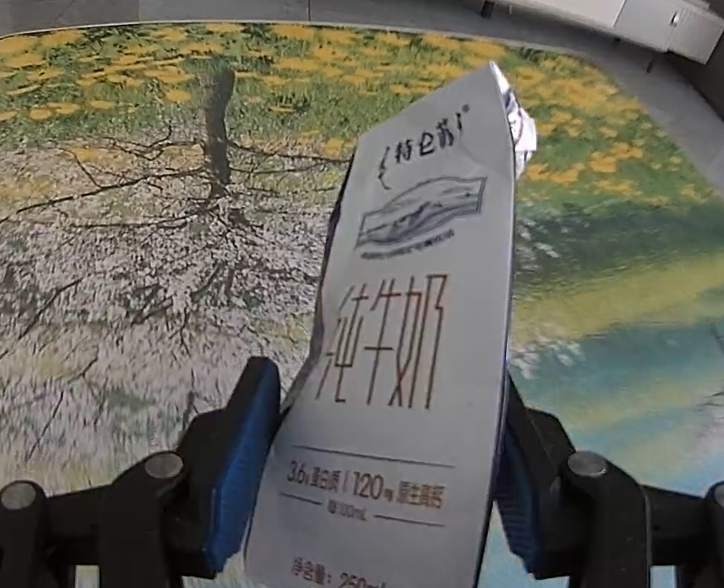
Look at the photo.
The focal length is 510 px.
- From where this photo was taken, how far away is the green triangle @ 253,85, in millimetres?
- Not in this picture
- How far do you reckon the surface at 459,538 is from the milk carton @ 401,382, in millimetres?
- About 34 millimetres
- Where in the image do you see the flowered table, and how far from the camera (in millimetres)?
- 53,257, 200 millimetres
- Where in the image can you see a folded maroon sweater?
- Not in frame
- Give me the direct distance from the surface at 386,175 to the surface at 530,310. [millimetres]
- About 136 millimetres
